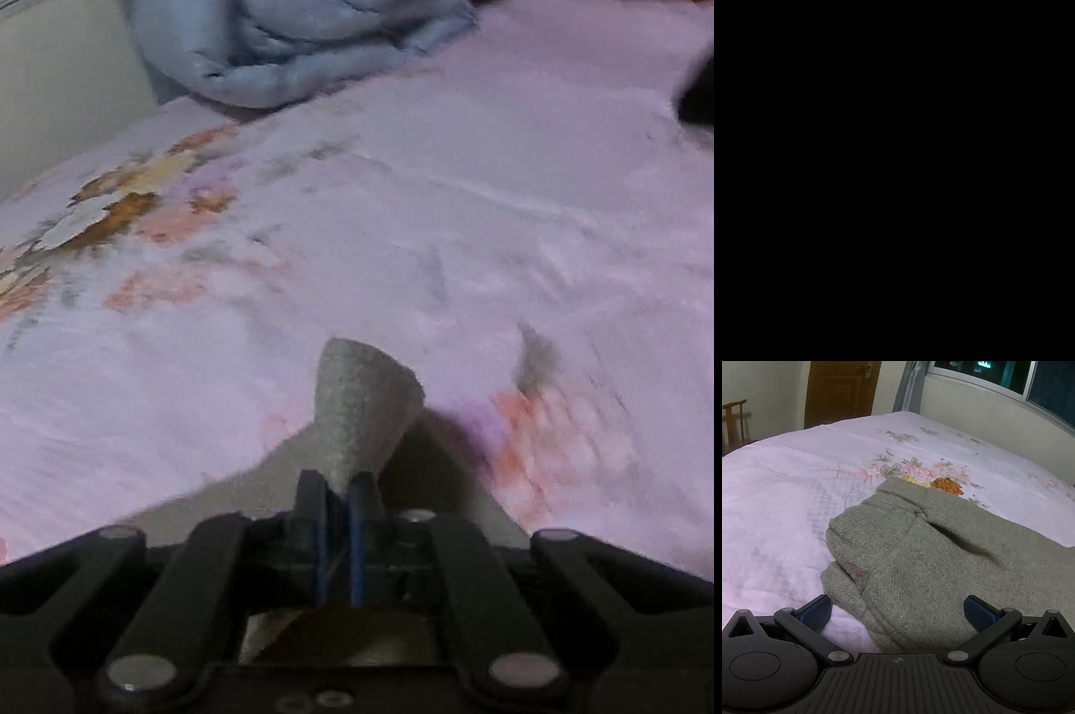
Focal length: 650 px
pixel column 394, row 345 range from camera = 13.3 inches
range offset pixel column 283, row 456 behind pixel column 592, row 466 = 2.1 inches
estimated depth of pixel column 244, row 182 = 24.6 inches
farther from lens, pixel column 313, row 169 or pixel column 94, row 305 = Pixel column 313, row 169
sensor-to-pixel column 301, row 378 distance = 13.4 inches
